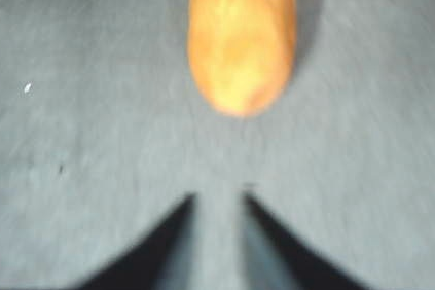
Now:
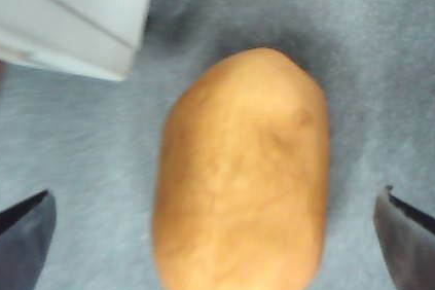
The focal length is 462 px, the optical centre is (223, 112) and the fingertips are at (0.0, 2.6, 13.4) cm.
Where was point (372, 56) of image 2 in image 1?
out of view
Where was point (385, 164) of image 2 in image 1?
[336, 16]
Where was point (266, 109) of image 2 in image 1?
out of view
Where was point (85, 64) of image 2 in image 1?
out of view
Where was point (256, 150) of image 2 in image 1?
out of view
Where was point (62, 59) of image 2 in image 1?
out of view
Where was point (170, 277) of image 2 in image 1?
[201, 74]
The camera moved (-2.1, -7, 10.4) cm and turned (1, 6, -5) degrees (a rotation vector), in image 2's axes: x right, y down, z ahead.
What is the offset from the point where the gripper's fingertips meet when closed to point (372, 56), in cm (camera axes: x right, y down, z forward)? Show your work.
In image 1: out of view, so can't triangulate
Depth ~ 19.1 cm
Right of the camera = (x - centre x) * depth / focal length = (372 - 223) * 19.1 / 462 = 6.2 cm
Down from the camera = (y - centre y) * depth / focal length = (56 - 112) * 19.1 / 462 = -2.3 cm
From the fingertips = (right, down, depth) - fingertips = (6.2, -2.3, 19.1) - (0.0, 2.6, 13.4) = (6.2, -4.9, 5.7) cm
Would the fingertips close on that exact spot? no
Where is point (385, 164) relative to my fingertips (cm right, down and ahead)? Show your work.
In image 1: (336, 16)
Lens distortion: small
Without the rotation = (336, 16) rotated by (-1, -6, 5) degrees = (293, 34)
Disparity in y = 34 - 164 = -130 px
Pixels from centre = 34 - 112 = -78 px
Depth = (focal length * move down - pixels from centre * move ahead) / disparity = (462 * (-7) - (-78) * 10.4) / (-130) = (-3234 - (-811.2)) / (-130) = -2422.8 / (-130) = 18.6 cm
Right of the camera = (x - centre x) * depth / focal length = (385 - 223) * 18.6 / 462 = 6.5 cm
Down from the camera = (y - centre y) * depth / focal length = (164 - 112) * 18.6 / 462 = 2.1 cm
From the fingertips = (right, down, depth) - fingertips = (6.5, 2.1, 18.6) - (0.0, 2.6, 13.4) = (6.5, -0.5, 5.2) cm
Would the fingertips close on that exact spot? no
